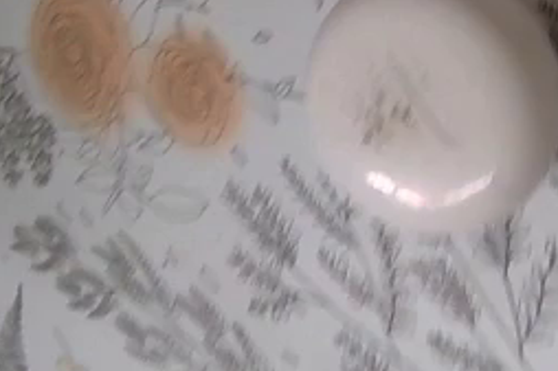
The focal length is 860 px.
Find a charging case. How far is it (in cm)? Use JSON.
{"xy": [436, 93], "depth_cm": 14.4}
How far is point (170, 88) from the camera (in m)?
0.211
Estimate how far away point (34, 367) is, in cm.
28.1
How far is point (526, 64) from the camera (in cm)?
13.9
